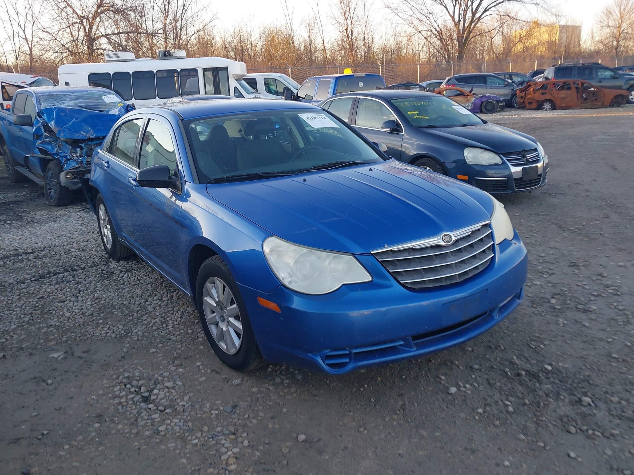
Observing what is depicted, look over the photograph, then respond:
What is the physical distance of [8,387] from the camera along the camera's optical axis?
3.29 m

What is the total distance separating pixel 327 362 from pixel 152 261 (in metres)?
2.18

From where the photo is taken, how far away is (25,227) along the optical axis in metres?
7.01

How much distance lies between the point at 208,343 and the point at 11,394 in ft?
4.03

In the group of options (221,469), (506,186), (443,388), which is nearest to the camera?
(221,469)

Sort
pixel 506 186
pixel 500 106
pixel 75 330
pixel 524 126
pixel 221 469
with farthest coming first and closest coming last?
pixel 500 106 > pixel 524 126 > pixel 506 186 > pixel 75 330 > pixel 221 469

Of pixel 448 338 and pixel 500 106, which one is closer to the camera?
pixel 448 338

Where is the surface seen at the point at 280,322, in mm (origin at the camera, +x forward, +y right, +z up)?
(2815, -197, -454)

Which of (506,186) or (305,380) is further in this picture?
(506,186)

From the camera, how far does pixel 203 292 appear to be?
3444mm

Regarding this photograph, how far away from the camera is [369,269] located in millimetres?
2795

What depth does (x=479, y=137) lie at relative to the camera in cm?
727

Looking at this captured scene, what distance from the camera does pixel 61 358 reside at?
3.61 metres

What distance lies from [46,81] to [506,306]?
14.4 meters

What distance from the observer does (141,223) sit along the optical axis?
14.5ft

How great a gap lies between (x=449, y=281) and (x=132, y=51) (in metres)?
29.4

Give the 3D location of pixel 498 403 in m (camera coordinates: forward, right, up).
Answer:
(2.93, 1.00, -0.92)

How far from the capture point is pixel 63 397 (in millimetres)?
3160

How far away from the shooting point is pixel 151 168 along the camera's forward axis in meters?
3.69

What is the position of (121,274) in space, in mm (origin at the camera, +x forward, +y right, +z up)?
(5177, -1928, -363)

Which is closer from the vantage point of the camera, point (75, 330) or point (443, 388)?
point (443, 388)

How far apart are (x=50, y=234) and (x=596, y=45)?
7171 cm

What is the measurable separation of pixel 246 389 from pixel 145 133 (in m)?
2.48
